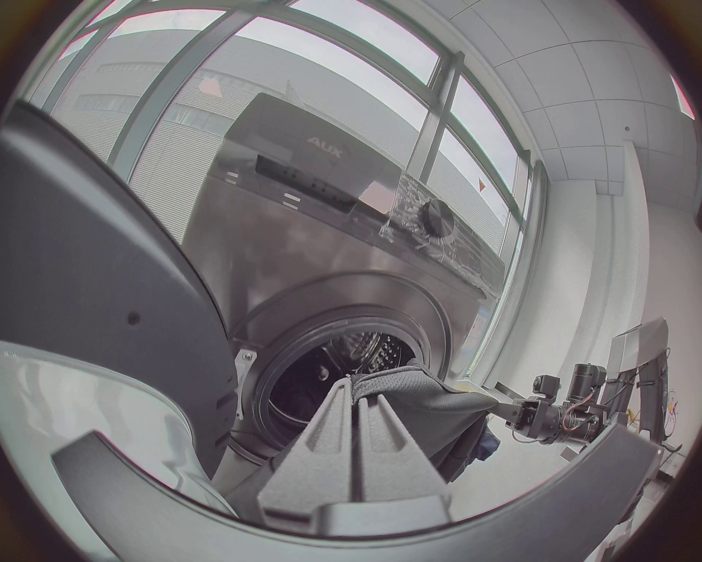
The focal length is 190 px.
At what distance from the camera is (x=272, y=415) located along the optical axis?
30.1 cm

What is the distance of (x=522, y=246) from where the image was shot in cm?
164.5

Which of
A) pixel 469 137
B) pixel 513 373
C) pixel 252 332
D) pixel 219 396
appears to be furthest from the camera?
pixel 513 373

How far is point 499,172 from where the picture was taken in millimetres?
1451

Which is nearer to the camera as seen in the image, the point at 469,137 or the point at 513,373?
the point at 469,137

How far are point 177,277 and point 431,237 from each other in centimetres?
29.1

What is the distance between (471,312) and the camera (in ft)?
1.20

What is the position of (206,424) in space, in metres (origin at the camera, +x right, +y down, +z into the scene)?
(-0.147, 0.147, 0.132)

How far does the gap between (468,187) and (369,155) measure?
156.5 cm

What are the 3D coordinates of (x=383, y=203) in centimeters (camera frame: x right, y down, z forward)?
(4.0, -9.6, 22.7)

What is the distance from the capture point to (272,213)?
0.629 feet

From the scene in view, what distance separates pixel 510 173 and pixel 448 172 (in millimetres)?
1212

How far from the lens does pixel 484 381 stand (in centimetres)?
168.2

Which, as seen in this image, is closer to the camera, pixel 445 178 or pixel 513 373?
pixel 445 178

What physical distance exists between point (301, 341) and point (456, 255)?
11.02 inches

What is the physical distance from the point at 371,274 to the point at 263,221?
151 mm

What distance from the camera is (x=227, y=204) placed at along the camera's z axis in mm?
172

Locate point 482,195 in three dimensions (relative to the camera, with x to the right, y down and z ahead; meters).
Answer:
(1.192, -0.763, 1.419)

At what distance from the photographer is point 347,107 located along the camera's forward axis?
0.86 m

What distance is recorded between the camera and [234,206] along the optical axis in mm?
175

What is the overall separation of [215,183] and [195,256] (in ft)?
0.27

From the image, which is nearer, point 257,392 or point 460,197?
point 257,392

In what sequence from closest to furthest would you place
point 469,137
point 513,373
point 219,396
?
point 219,396
point 469,137
point 513,373
